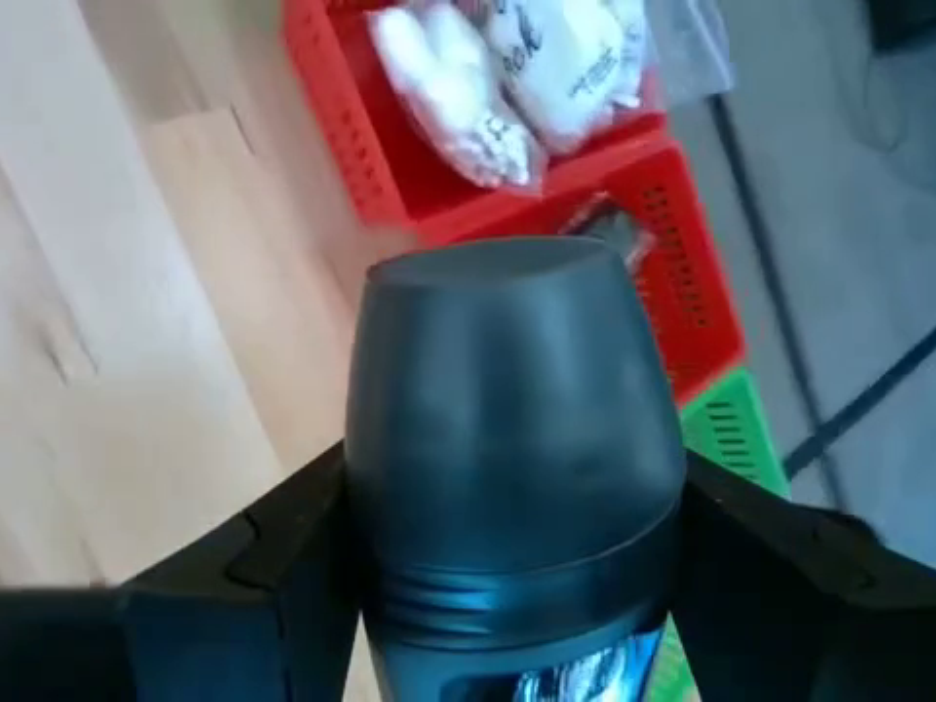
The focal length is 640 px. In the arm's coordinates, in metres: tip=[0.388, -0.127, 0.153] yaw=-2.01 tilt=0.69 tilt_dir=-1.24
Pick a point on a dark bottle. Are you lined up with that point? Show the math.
Dark bottle: at (511, 420)
Going straight down, the gripper lands at: (263, 436)
Gap right in the picture ≈ -0.022 m (measured in the arm's xy plane; from this camera angle, the point appears right of the landing spot)
Gap up in the picture ≈ 0.006 m
Picture right, in the arm's axes = (cos(yaw), sin(yaw)) = (cos(-2.01), sin(-2.01)) = (-0.425, -0.905)
Picture up, in the arm's axes = (-sin(yaw), cos(yaw)) = (0.905, -0.425)
Move = gap right · picture right + gap up · picture up = -0.022 · (-0.425, -0.905) + 0.006 · (0.905, -0.425) = (0.015, 0.017) m
Goal = tip + move = (0.388, -0.127) + (0.015, 0.017) = (0.403, -0.110) m
Length of the move = √(0.015² + 0.017²) = 0.023 m
Lined up (within 0.02 m)? 0.023 ≥ 0.02, so no
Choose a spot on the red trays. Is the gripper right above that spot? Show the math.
Red trays: at (605, 215)
Going straight down, the gripper lands at: (263, 436)
Gap right in the picture ≈ 0.154 m
Gap up in the picture ≈ 0.107 m
Picture right, in the arm's axes = (cos(yaw), sin(yaw)) = (cos(-2.01), sin(-2.01)) = (-0.425, -0.905)
Picture up, in the arm's axes = (-sin(yaw), cos(yaw)) = (0.905, -0.425)
Move = gap right · picture right + gap up · picture up = 0.154 · (-0.425, -0.905) + 0.107 · (0.905, -0.425) = (0.031, -0.185) m
Goal = tip + move = (0.388, -0.127) + (0.031, -0.185) = (0.419, -0.312) m
Length of the move = √(0.031² + (-0.185)²) = 0.188 m
Lined up (within 0.02 m)? 0.188 ≥ 0.02, so no
